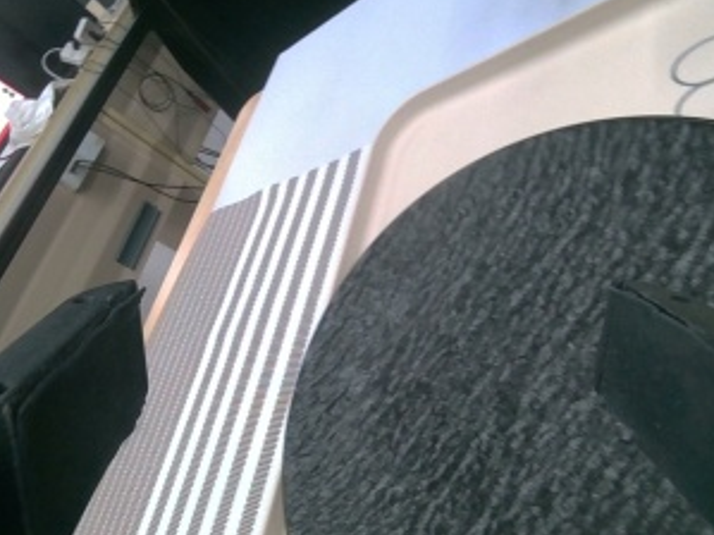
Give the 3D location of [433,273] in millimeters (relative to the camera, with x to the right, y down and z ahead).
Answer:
(32, 3, 224)

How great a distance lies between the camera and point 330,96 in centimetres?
44.4

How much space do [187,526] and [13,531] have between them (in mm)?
255

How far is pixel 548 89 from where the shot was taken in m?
0.263

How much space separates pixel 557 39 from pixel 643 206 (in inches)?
5.13

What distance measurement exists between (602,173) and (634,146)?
0.012 m

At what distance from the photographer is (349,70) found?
0.442 m

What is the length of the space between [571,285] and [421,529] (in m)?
0.097

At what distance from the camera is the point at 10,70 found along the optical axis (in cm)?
153.7

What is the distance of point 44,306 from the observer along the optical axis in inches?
50.61

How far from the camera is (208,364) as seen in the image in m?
0.356

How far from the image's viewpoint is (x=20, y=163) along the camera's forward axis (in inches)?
51.81

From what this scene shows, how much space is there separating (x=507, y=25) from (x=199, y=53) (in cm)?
120.4

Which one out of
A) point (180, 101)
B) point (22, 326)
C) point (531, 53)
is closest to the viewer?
point (531, 53)

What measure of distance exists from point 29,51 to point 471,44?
1752mm

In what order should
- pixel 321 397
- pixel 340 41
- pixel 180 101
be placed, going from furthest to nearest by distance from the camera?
1. pixel 180 101
2. pixel 340 41
3. pixel 321 397

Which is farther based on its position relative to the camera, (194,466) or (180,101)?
(180,101)

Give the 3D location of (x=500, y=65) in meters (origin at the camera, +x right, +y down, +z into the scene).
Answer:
(0.077, -0.109, 0.288)

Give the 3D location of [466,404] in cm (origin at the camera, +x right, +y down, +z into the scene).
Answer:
(3.9, 4.9, 18.9)

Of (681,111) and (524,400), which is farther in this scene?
(681,111)

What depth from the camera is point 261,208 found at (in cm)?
42.4

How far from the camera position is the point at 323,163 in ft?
1.275

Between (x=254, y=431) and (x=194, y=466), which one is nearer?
(x=254, y=431)
